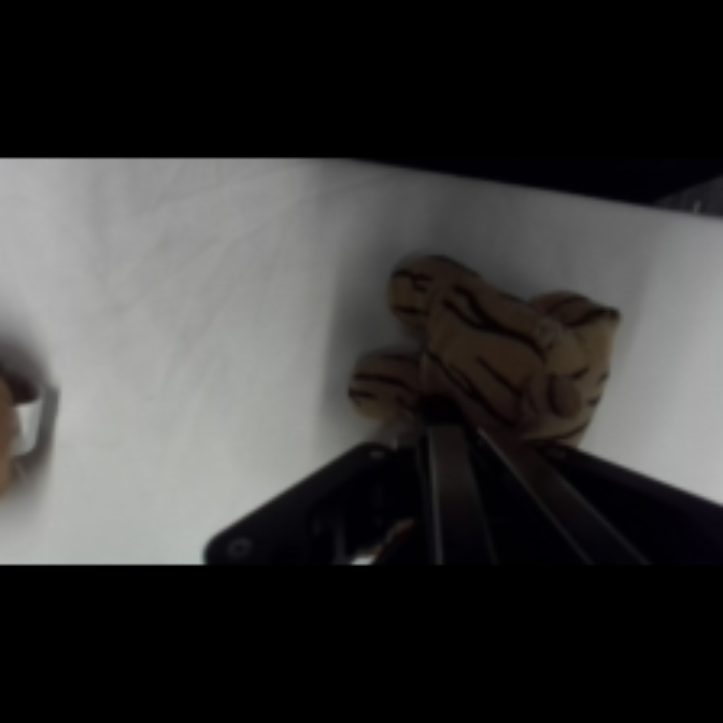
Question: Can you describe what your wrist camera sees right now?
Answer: A tan plush toy with dark stripes lies on a white, slightly wrinkled surface, with my dark gripper reaching in over it from the bottom of the view. At the left edge, part of a brownish object with a white piece on it is visible. The area past the far edge of the surface is dark.

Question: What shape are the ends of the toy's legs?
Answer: Rounded

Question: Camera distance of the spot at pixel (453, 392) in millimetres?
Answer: about 145 mm

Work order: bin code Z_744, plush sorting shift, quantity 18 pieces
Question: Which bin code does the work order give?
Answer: The work order gives bin code Z_744.

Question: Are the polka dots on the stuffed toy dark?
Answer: It has dark stripes, not polka dots.

